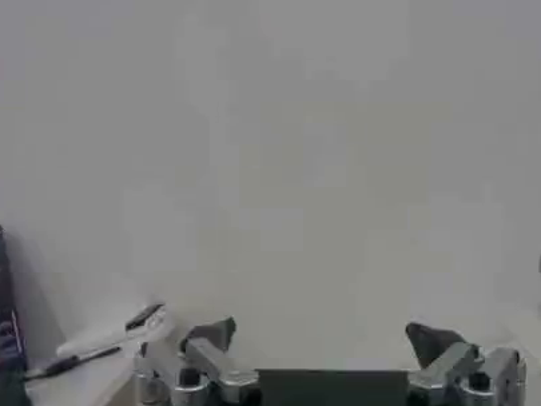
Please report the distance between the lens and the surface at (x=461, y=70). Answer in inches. It's about 25.3 in away.
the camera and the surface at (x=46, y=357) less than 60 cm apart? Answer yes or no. no
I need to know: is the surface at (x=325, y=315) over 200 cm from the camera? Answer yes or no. no
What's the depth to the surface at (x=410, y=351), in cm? 70.7 cm, roughly.
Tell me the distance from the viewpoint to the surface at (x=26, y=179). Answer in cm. About 81.3 cm from the camera.
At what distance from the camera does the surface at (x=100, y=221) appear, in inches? The depth is 31.2 in.
